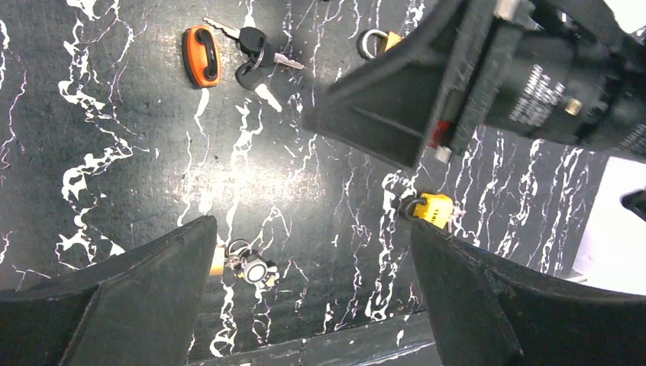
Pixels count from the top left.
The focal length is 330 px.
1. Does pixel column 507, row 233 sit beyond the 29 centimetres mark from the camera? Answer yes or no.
Yes
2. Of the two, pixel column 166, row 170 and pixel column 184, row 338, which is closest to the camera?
Pixel column 184, row 338
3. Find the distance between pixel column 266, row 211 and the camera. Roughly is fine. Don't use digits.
Thirty-five centimetres
